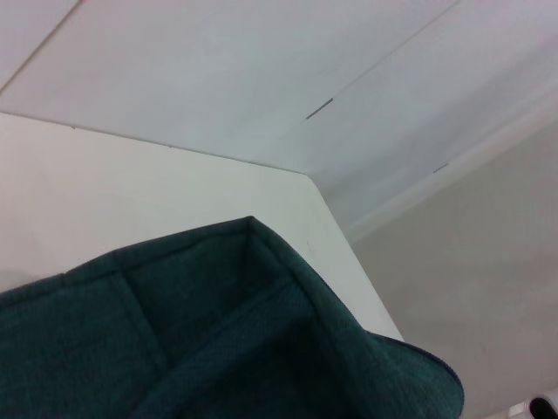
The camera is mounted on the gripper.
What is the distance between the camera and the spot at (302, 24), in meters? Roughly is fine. 0.49 meters.
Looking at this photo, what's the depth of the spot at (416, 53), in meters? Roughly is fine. 0.65 meters.
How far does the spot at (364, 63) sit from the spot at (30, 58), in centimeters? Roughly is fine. 36 centimeters.
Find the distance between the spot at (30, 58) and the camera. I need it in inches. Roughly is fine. 15 inches.
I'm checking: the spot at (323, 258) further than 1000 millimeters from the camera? No.
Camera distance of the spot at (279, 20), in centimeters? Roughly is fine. 47 centimeters.
